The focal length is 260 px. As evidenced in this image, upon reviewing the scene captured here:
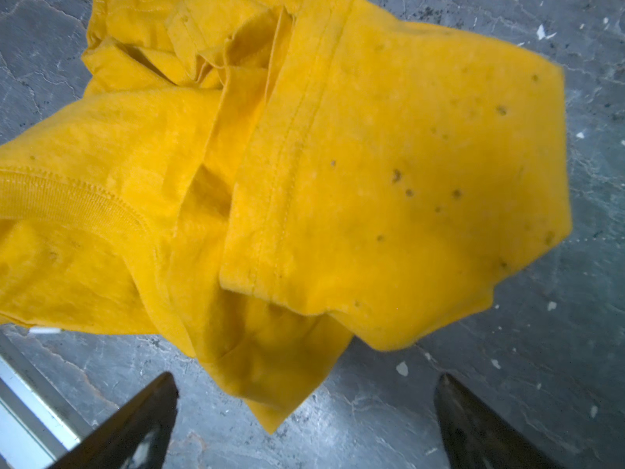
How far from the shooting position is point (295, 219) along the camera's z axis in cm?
9.5

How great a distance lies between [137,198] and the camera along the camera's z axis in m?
0.135

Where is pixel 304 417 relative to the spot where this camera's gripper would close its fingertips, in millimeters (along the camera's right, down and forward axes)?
(-5, 52, 63)

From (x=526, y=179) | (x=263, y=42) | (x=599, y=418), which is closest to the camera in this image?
(x=526, y=179)

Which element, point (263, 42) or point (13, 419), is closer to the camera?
point (263, 42)

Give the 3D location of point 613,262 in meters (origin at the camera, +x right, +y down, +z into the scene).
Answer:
(0.182, 0.016, 0.159)

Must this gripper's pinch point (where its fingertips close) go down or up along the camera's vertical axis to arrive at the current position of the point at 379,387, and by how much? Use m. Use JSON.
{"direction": "down", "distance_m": 0.035}

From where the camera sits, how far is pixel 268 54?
0.400 ft

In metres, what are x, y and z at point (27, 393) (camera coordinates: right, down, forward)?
(-0.181, 0.094, 0.166)

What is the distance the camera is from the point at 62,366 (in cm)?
16.7

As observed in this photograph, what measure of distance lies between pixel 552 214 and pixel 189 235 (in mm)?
130

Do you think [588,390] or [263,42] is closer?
[263,42]

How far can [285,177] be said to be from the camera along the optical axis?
0.096 metres

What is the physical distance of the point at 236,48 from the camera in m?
0.115

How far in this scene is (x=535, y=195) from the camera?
88 millimetres

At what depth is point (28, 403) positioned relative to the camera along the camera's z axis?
0.165 meters

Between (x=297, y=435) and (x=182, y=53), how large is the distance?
0.229 meters

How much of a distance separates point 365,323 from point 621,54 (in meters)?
0.239

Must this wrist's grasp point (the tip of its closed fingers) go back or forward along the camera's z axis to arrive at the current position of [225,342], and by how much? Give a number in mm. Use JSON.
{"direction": "forward", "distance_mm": 19}

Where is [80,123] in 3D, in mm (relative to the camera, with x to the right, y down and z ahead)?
(-111, -49, 126)

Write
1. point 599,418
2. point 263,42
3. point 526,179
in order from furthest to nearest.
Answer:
point 599,418
point 263,42
point 526,179

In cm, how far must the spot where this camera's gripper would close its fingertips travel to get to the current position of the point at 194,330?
5.3

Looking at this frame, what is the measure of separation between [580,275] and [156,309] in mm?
244

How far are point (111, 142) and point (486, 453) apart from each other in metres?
0.183

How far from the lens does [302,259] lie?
0.318 ft

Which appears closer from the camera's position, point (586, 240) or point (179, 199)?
point (179, 199)

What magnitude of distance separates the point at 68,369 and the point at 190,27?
216 mm
